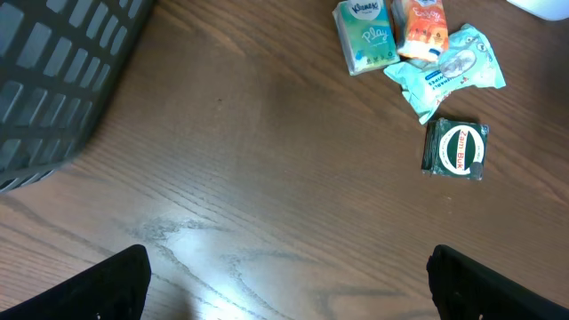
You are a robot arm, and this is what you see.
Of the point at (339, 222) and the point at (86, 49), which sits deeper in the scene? The point at (339, 222) is the farther one.
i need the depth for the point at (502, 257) Roughly 36.0 cm from the viewpoint.
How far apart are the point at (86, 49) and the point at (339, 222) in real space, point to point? The distance is about 28.5 cm.
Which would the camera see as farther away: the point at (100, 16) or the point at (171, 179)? The point at (171, 179).
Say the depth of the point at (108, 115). It's about 29.9 cm away.
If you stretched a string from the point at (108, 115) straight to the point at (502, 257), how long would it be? 49.3 cm
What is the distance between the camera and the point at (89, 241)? Its depth is about 30.1 cm.
